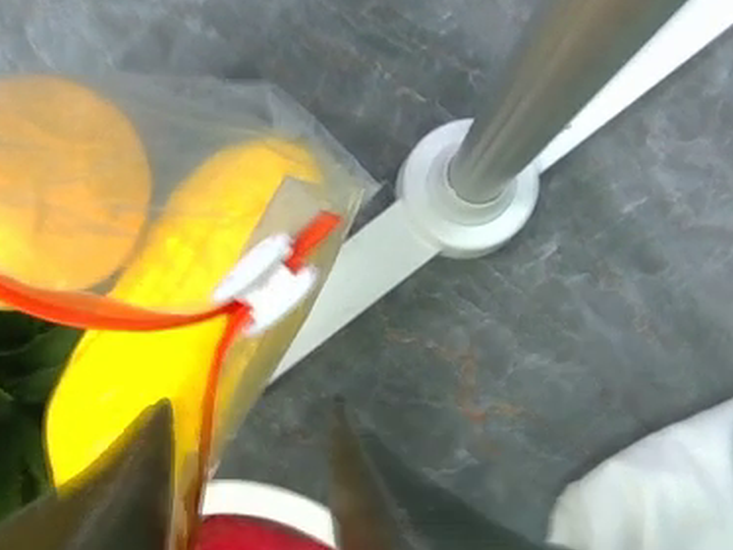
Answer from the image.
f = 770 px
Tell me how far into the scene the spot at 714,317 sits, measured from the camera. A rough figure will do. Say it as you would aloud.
three hundred sixty-one millimetres

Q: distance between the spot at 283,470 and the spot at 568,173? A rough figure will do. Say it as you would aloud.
one hundred eighty-eight millimetres

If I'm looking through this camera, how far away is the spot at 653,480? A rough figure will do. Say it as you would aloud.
three hundred thirty-five millimetres

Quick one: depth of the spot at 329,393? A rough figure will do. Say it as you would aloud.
three hundred fifty-six millimetres

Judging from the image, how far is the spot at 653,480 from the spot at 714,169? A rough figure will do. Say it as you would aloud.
one hundred forty-one millimetres

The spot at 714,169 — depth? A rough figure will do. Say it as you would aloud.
three hundred sixty-seven millimetres

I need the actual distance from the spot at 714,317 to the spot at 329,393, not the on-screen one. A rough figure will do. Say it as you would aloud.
one hundred seventy-four millimetres

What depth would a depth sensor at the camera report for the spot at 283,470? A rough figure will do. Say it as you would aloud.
three hundred fifty-three millimetres

